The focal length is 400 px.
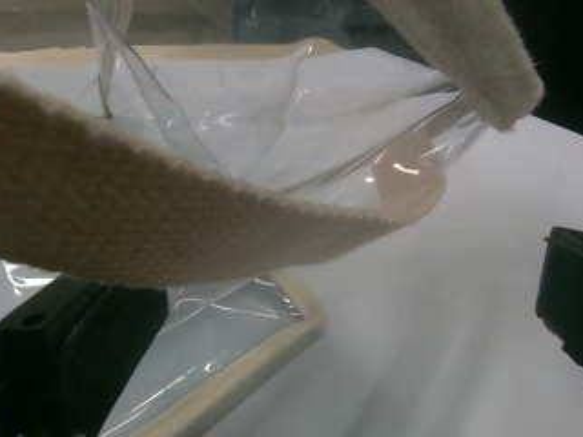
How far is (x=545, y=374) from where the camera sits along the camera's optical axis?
19.7 centimetres

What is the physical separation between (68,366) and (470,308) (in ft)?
0.708

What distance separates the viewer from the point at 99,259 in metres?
0.045

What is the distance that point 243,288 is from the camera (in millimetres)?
199

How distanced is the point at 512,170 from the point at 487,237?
141mm

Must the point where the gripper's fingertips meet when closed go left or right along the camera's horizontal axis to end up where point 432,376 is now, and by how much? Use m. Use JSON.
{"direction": "right", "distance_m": 0.052}

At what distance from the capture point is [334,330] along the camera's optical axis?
7.68 inches

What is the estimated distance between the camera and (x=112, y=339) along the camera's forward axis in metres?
0.070

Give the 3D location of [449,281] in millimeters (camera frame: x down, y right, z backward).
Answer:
(39, 97, -239)

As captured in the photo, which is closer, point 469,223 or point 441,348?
point 441,348

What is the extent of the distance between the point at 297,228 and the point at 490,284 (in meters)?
0.226

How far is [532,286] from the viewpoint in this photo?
9.84 inches

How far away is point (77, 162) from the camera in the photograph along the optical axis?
0.040 meters

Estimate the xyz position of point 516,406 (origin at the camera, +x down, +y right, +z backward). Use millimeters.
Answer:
(89, 106, -179)

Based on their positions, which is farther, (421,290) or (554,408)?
(421,290)

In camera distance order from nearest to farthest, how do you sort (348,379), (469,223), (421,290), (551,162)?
(348,379) < (421,290) < (469,223) < (551,162)

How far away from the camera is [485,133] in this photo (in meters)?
0.450

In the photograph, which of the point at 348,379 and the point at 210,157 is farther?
the point at 210,157

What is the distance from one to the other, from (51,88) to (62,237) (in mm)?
357

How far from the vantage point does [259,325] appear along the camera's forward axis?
18.5 centimetres

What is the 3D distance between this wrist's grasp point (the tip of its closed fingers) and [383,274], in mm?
129

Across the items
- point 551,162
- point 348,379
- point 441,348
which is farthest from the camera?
point 551,162

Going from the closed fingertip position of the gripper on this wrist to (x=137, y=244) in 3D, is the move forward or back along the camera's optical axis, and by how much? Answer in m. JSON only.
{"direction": "back", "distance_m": 0.066}

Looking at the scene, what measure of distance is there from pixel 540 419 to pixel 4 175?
221 millimetres

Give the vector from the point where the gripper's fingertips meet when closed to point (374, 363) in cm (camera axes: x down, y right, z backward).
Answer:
(6.1, 2.4, -7.1)

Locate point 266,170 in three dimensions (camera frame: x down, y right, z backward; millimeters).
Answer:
(-36, -18, -300)
